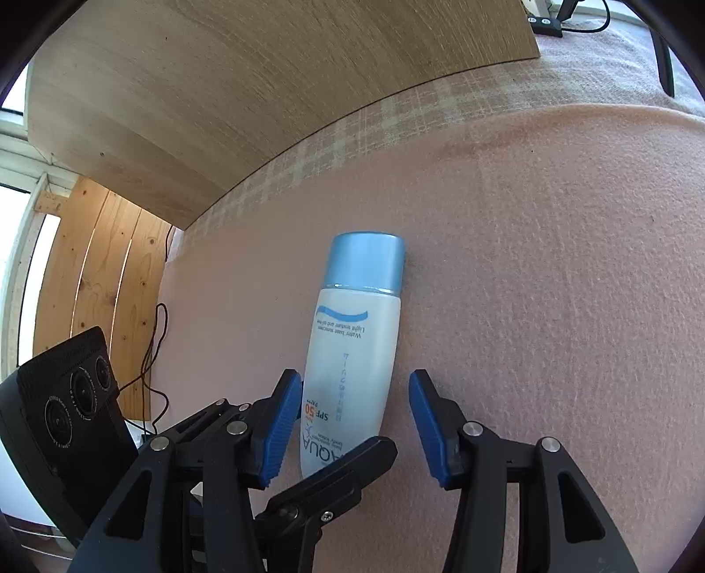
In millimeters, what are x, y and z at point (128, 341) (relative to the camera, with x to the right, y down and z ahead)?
(-421, 66, 378)

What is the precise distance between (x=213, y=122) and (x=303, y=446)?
29.5cm

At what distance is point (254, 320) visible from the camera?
214 mm

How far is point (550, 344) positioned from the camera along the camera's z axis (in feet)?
0.30

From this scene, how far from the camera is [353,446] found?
11.5cm

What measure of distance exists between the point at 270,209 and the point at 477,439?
240 mm

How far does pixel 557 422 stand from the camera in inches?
3.25

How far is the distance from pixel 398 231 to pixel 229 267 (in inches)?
7.45

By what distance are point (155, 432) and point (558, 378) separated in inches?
21.08

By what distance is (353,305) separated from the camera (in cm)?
12.2

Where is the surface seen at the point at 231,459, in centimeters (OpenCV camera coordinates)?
(-3.4, 4.3, 6.1)

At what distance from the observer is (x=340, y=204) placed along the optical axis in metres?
0.18

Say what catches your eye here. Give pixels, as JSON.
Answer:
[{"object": "black cable", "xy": [154, 362]}]

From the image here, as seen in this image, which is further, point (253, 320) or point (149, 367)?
point (149, 367)

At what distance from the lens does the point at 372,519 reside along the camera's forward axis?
0.12 meters

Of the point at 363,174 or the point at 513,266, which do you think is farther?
the point at 363,174

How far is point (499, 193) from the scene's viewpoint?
11.5 cm

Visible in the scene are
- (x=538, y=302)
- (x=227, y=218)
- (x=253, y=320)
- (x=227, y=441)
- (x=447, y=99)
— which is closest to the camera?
(x=227, y=441)
